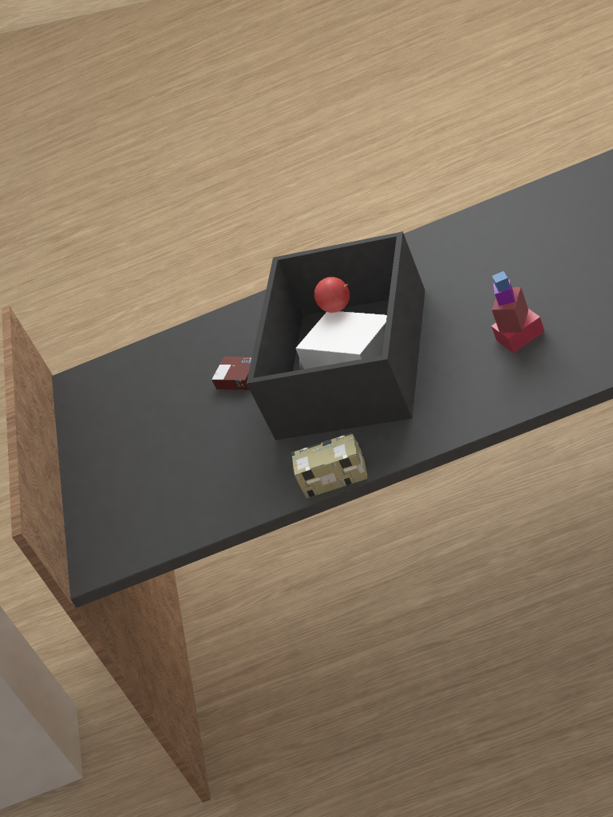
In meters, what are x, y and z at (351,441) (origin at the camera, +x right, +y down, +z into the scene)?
(0.089, 0.065, 2.994)

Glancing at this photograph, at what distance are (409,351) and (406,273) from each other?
7.34 inches

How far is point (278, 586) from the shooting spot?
393.4 cm

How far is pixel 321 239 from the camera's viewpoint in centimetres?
495.8

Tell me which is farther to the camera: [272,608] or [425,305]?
[272,608]

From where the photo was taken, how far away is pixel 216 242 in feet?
16.899

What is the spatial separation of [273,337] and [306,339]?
0.084m

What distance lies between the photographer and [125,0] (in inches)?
263.38

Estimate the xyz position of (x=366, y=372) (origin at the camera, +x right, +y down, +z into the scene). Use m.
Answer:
(0.119, -0.072, 3.011)

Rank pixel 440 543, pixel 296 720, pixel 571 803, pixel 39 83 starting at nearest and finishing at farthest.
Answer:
pixel 571 803
pixel 296 720
pixel 440 543
pixel 39 83

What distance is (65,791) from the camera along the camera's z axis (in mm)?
3694

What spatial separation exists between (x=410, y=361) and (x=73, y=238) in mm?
2616

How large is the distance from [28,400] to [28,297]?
204.9 centimetres

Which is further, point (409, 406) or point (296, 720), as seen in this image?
point (296, 720)

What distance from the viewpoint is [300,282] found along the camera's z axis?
337.7 cm

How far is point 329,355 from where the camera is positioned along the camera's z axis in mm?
3133

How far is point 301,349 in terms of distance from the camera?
3.168m
